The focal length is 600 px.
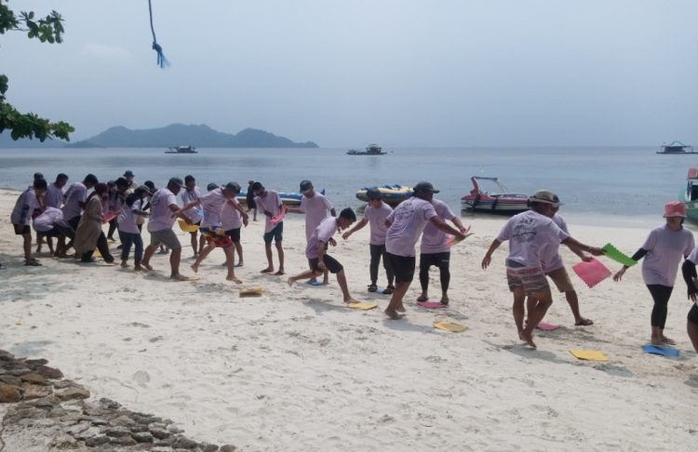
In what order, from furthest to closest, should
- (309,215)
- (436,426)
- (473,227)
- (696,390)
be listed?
(473,227)
(309,215)
(696,390)
(436,426)

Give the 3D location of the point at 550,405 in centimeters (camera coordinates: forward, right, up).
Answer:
(488, 164, -147)

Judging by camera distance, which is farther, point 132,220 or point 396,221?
point 132,220

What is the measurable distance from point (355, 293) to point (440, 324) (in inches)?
82.3

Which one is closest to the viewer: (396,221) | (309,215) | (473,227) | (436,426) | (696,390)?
(436,426)

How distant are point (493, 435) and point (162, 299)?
4.94 metres

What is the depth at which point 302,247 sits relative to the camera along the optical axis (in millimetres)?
14523

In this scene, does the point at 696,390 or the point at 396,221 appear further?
the point at 396,221

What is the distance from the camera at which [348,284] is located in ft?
32.5

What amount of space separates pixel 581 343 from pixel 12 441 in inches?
231

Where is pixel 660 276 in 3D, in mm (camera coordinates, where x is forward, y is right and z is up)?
(6754, 3520, -573)

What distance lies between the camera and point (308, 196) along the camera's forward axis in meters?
9.67

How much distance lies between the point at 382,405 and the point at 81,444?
2209 millimetres

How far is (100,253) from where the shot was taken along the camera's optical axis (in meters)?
11.3

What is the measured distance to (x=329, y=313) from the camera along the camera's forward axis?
745cm

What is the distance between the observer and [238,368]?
5.39 m

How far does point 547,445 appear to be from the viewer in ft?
13.8

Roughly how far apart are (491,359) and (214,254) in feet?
24.9

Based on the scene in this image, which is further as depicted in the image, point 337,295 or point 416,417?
point 337,295

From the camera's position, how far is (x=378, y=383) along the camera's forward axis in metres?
5.21

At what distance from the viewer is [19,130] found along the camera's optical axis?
970cm

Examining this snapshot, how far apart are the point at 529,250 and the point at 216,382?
3414mm

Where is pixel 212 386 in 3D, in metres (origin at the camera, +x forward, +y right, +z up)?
(5.02, -1.15, -1.35)
